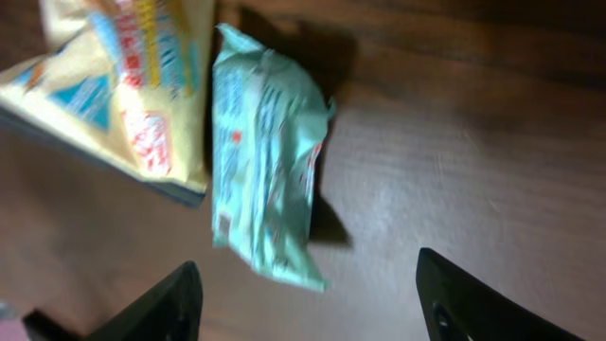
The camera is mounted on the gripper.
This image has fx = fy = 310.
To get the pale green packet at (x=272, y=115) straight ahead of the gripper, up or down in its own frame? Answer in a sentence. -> You'd move up.
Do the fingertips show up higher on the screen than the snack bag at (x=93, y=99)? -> No.
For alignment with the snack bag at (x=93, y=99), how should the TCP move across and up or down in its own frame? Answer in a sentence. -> Go 11.2 cm left and 3.7 cm up.
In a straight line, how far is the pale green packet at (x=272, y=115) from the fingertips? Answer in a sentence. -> The gap is 6.7 cm.
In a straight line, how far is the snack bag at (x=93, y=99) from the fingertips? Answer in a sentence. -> The gap is 14.9 cm.
